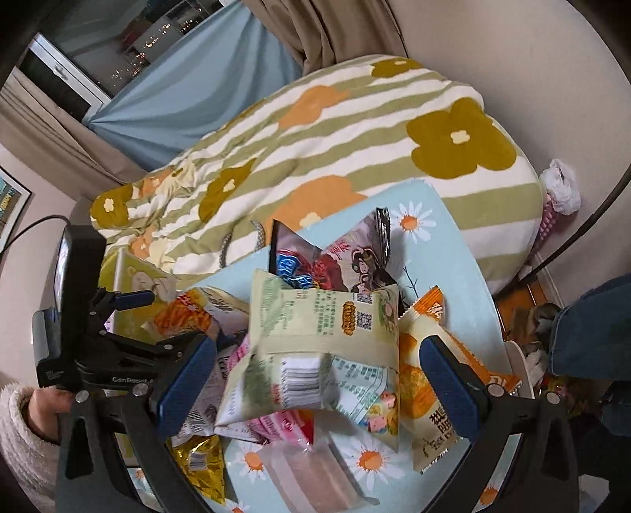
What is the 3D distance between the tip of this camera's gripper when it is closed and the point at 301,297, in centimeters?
2.3

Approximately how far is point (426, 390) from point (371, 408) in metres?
0.052

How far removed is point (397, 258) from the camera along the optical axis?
0.245 meters

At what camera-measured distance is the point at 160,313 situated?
0.243 metres

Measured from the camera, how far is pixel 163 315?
0.241 meters

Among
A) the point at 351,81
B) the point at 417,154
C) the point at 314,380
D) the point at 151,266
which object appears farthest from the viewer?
the point at 351,81

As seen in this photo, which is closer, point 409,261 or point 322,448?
point 322,448

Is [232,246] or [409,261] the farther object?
[232,246]

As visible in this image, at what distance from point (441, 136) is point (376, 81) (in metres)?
0.424

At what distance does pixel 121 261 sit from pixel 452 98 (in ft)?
2.802

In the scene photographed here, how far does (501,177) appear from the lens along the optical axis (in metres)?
0.386

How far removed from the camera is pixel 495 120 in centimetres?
42.5

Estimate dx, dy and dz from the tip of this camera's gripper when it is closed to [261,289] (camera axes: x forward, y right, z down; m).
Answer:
(0.034, -0.038, -0.022)

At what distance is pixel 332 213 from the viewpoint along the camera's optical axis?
1.781ft

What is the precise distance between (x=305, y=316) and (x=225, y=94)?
5.196ft

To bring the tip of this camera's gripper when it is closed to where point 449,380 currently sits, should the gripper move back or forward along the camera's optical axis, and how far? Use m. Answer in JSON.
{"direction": "back", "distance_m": 0.052}

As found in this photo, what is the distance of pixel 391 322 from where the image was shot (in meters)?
0.140

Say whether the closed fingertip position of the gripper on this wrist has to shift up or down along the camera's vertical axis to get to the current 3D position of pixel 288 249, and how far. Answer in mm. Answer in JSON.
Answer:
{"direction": "up", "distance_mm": 53}

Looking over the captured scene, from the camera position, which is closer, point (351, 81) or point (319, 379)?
point (319, 379)

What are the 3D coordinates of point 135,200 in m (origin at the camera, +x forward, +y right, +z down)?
(0.952, -0.925, -0.348)

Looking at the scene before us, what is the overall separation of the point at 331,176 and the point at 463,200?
1.087 feet

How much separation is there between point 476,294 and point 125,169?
1.778m

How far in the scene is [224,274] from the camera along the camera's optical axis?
346mm

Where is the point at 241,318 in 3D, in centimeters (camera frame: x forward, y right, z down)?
(25.5, -8.1, 5.5)

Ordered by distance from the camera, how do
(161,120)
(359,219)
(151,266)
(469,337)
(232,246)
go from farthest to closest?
(161,120) → (232,246) → (151,266) → (359,219) → (469,337)

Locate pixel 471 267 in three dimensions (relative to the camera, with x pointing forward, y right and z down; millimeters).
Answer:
(204, 155, -1)

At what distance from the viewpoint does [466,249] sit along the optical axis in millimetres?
213
